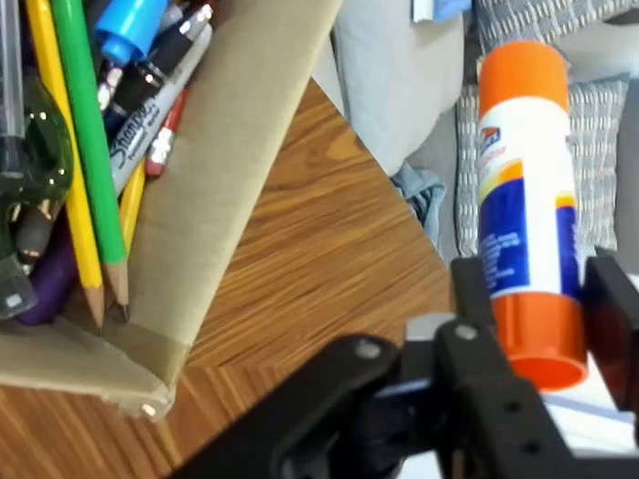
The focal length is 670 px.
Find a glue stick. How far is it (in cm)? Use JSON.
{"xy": [527, 172], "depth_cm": 17.6}
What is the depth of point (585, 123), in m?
1.76
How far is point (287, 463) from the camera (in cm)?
9.3
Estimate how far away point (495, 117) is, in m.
0.19
